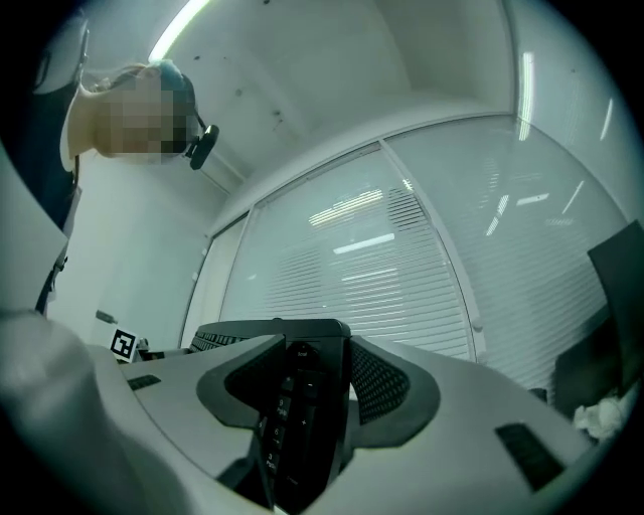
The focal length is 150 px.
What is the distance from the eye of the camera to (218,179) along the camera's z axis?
2083mm

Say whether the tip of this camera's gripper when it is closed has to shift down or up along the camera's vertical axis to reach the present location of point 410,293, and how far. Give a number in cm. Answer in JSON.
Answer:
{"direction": "down", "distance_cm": 4.6}

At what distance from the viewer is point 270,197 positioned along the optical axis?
1.30m

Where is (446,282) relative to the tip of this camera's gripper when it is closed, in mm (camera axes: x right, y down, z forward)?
(385, 10, 274)

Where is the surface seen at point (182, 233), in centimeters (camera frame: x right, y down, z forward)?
(-168.7, -33.4, 148.4)

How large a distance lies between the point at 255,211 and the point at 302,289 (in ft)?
3.52

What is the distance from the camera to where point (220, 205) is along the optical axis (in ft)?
6.91

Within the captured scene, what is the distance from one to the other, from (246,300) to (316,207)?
0.68 metres

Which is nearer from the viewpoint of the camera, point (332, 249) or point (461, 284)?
point (461, 284)

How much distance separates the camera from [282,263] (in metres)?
0.80

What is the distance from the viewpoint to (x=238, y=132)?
5.418 feet

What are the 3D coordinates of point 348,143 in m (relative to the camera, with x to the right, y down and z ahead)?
(0.225, -0.932, 1.023)

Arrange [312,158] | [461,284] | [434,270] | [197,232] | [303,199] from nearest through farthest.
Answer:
[461,284], [434,270], [303,199], [312,158], [197,232]

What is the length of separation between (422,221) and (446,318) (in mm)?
352

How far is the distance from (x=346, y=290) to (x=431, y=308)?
28.2 centimetres

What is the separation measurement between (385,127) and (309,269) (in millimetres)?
1217

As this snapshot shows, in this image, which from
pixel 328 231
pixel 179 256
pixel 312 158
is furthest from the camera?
pixel 179 256

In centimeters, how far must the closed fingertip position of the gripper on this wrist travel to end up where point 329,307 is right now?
45.3

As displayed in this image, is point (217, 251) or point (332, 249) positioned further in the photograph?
point (217, 251)

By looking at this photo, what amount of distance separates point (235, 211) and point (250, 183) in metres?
0.59

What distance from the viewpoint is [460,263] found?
368 millimetres

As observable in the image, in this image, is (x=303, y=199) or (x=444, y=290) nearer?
(x=444, y=290)

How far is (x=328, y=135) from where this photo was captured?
4.390ft

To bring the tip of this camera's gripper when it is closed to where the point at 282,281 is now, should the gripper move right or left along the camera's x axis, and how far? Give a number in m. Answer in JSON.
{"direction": "left", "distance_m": 0.180}

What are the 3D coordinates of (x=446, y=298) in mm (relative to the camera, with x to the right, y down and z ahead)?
(364, 108, 362)

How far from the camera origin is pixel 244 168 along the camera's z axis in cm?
210.3

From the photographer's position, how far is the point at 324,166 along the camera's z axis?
1064 millimetres
